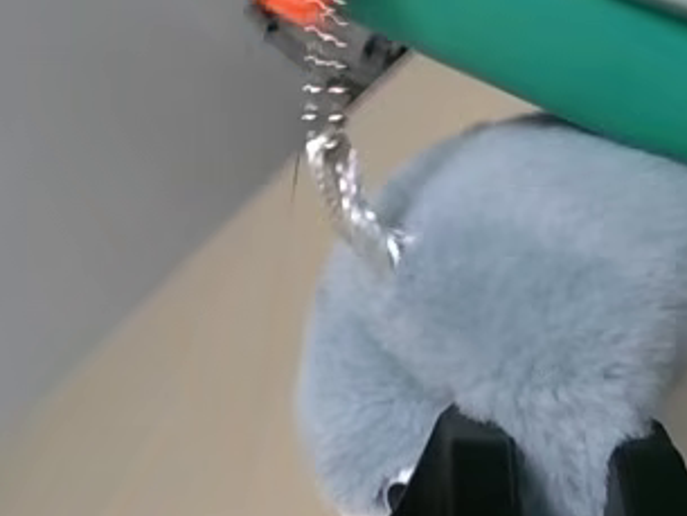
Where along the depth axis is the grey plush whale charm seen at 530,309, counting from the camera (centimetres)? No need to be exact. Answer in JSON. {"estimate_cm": 12}
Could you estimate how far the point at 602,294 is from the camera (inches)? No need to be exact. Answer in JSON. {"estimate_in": 5}
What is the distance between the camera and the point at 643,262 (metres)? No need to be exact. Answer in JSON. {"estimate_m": 0.12}
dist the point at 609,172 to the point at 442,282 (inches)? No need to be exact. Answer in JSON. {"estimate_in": 1}
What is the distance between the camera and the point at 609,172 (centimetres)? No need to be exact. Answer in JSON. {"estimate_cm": 12}
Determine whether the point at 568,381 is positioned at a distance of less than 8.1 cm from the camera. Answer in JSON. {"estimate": false}
